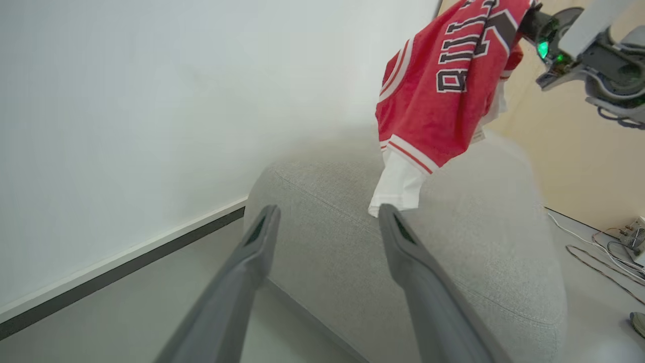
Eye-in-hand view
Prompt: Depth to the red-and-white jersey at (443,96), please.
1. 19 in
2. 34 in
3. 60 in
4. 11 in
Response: 4

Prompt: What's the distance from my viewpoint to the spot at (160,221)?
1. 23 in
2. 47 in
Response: 1

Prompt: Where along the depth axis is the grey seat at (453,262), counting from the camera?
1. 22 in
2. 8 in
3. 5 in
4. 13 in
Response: 4

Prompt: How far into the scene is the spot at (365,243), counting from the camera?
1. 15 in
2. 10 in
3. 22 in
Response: 1

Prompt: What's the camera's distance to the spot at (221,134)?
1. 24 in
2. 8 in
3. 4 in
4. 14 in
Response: 1

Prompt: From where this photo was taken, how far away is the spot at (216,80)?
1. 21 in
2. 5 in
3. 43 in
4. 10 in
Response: 1

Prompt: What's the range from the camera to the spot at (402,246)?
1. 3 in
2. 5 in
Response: 1

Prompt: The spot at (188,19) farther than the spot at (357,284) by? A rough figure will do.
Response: 2 in

